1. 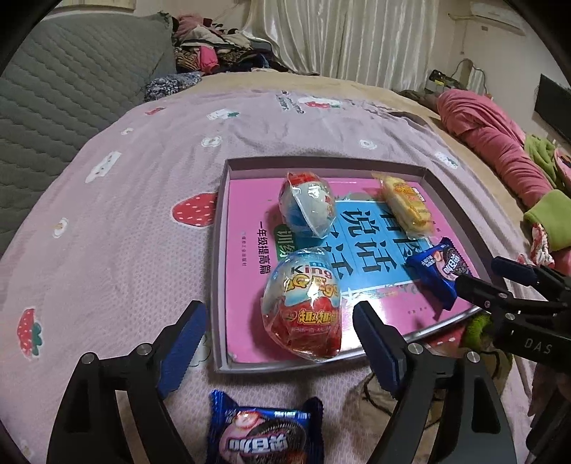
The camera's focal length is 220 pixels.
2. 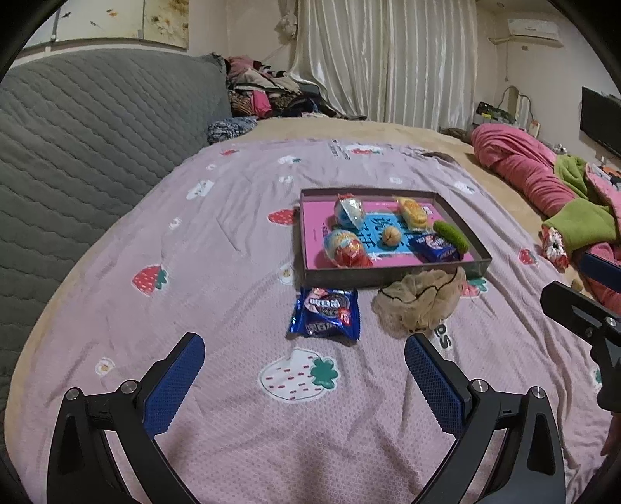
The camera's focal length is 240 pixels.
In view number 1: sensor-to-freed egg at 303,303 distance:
0.123 metres
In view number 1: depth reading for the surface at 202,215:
0.225 metres
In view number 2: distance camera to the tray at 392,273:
0.304 metres
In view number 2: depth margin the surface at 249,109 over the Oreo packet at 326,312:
1.142 metres
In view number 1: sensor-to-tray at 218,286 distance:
0.156 metres
